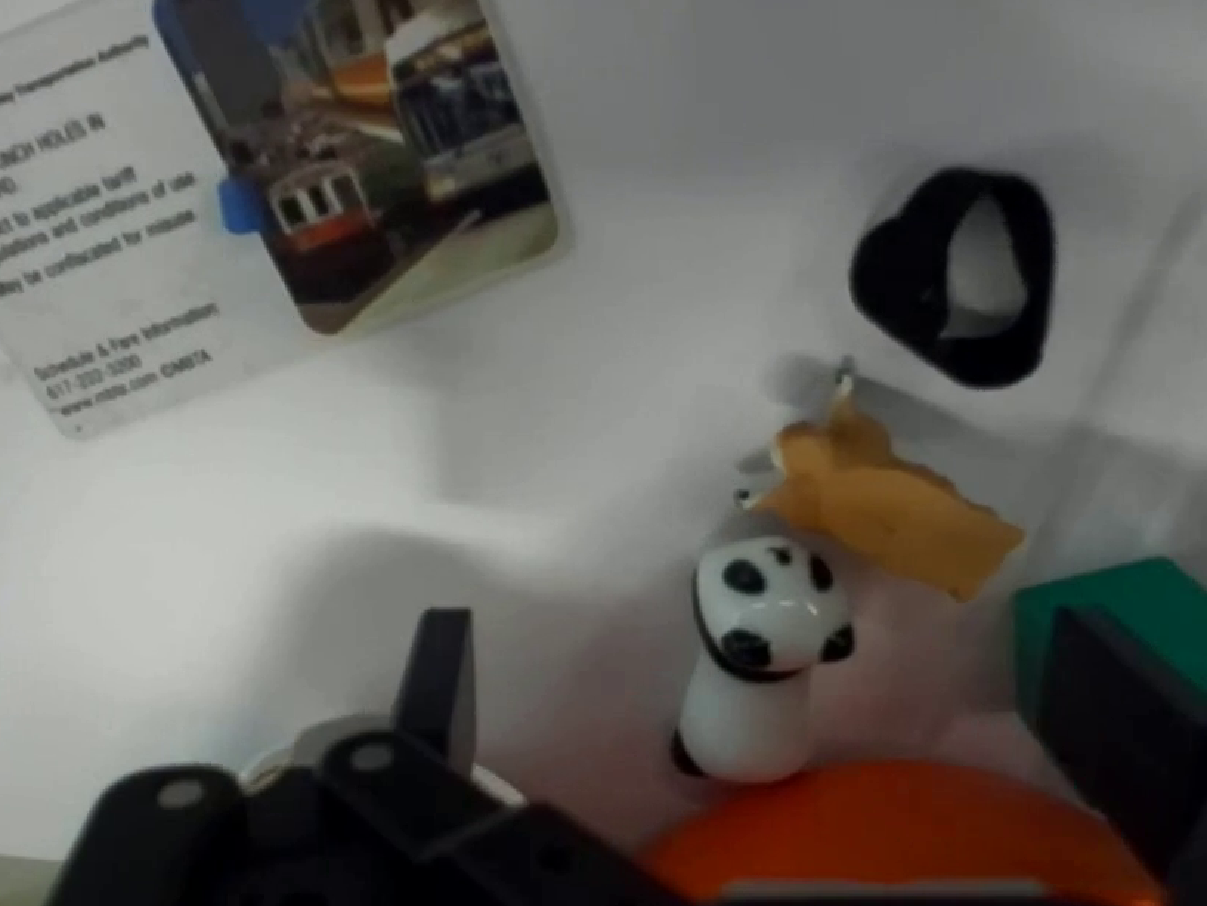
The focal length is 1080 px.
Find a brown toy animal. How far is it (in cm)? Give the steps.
Position in the image: (894, 516)
Endpoints: (780, 432), (976, 593)
Size in the image = sqrt((976 - 780)^2 + (593 - 432)^2) = 254 px
True size ≈ 4.3 cm
Depth = focal length * true size / size in the image = 1080 * 4.3 / 254 = 18.3 cm
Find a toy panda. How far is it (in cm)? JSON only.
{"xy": [755, 717], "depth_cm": 18.7}
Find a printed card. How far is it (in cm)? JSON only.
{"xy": [127, 244], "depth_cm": 15.7}
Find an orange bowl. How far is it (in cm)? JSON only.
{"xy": [894, 821], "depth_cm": 19.1}
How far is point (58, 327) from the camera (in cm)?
16.2
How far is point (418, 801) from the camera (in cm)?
10.8
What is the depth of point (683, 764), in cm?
20.4
